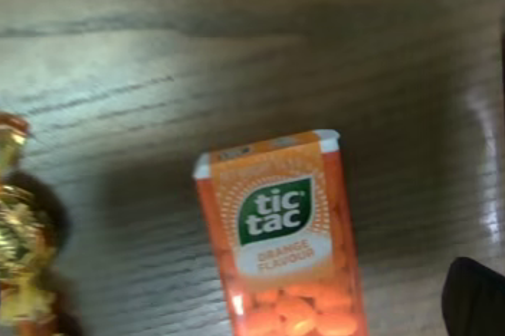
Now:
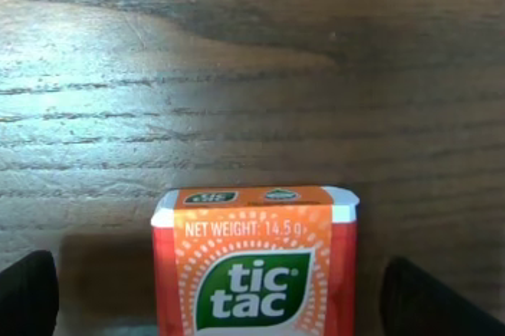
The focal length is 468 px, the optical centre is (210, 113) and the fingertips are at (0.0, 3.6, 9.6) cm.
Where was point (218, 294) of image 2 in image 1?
[251, 218]
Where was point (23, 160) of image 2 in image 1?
[90, 153]
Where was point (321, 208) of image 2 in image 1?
[312, 145]
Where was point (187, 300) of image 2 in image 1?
[230, 226]
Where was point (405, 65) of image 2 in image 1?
[357, 31]
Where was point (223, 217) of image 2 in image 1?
[245, 164]
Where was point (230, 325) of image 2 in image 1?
[264, 238]
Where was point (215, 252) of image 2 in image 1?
[243, 189]
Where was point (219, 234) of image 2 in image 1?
[244, 176]
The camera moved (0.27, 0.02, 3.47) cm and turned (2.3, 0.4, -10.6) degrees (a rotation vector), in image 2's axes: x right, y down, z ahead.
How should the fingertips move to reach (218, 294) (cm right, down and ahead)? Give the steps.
In image 1: (251, 218)
Lens distortion: small
Corrected for the turn = (251, 218) rotated by (-2.3, -0.4, 10.6) degrees = (226, 243)
Disparity in y = 243 - 294 = -51 px
Pixels from centre = 243 - 113 = 130 px
Depth = (focal length * move down - pixels from centre * move ahead) / disparity = (468 * 0.02 - 130 * 3.47) / (-51) = (9.36 - 451.1) / (-51) = -441.74 / (-51) = 8.7 cm
Right of the camera = (x - centre x) * depth / focal length = (218 - 210) * 8.7 / 468 = 0.1 cm
Down from the camera = (y - centre y) * depth / focal length = (294 - 113) * 8.7 / 468 = 3.4 cm
Offset = (right, down, depth) - fingertips = (0.1, 3.4, 8.7) - (0.0, 3.6, 9.6) = (0.1, -0.2, -0.9) cm
Between the fingers? yes
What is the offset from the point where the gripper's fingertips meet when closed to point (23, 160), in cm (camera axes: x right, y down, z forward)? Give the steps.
In image 1: (90, 153)
Lens distortion: small
Corrected for the turn = (90, 153) rotated by (-2.3, -0.4, 10.6) degrees = (79, 149)
Disparity in x = 79 - 23 = 56 px
Pixels from centre = 79 - 210 = -131 px
Depth = (focal length * move right - pixels from centre * move ahead) / disparity = (468 * 0.27 - (-131) * 3.47) / 56 = (126.36 - (-454.57)) / 56 = 580.93 / 56 = 10.4 cm
Right of the camera = (x - centre x) * depth / focal length = (23 - 210) * 10.4 / 468 = -4.2 cm
Down from the camera = (y - centre y) * depth / focal length = (160 - 113) * 10.4 / 468 = 1.0 cm
Offset = (right, down, depth) - fingertips = (-4.2, 1.0, 10.4) - (0.0, 3.6, 9.6) = (-4.2, -2.6, 0.8) cm
Between the fingers? no
